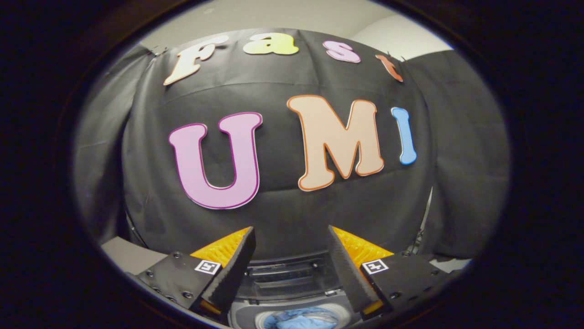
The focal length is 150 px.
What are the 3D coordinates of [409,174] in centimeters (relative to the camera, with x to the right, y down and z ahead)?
(50.2, 1.8, 51.4)

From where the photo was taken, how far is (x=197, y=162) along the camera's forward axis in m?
0.38

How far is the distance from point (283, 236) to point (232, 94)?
0.54 meters

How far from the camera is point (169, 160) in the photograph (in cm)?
36.3

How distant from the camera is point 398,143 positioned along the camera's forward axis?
0.49m

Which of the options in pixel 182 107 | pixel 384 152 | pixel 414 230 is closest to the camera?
pixel 182 107

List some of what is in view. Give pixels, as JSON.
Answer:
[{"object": "washing machine", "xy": [292, 293]}]

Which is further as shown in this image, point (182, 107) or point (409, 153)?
point (409, 153)

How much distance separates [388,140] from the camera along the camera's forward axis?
0.48m

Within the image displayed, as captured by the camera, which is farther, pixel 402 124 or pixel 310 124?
pixel 402 124

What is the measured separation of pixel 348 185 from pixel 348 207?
8.5cm

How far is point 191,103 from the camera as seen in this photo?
35.6cm

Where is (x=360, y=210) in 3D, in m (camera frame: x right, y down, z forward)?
(0.226, 0.159, 0.470)

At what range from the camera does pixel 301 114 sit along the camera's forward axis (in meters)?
0.40

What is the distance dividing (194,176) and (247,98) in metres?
0.32

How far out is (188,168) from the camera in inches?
14.75

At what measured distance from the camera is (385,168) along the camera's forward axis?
48.0 centimetres

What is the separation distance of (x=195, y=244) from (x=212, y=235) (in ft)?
0.35
